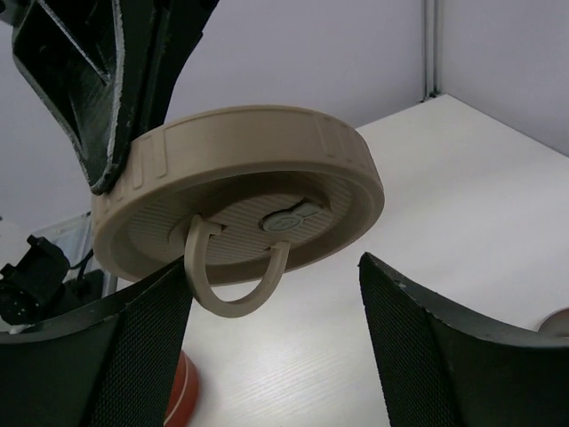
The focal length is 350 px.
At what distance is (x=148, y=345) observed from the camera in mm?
98

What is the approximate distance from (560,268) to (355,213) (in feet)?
1.203

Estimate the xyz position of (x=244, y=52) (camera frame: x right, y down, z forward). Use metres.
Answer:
(-0.072, -0.301, 0.634)

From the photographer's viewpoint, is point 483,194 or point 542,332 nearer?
point 542,332

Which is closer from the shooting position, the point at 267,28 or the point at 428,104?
the point at 267,28

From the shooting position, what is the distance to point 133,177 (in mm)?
98

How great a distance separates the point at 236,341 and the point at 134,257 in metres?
0.311

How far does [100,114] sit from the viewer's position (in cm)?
11.0

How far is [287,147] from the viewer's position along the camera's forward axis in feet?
0.318

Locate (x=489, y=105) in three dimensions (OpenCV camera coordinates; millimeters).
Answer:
(379, -205, 637)

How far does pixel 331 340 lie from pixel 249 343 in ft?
0.320

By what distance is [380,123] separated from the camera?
709 mm

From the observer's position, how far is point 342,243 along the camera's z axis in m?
0.165

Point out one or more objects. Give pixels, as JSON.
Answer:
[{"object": "lid", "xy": [241, 178]}]

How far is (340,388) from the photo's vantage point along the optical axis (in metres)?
0.348

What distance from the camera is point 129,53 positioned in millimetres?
106

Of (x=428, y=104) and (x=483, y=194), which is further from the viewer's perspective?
(x=428, y=104)

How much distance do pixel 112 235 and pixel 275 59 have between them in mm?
626
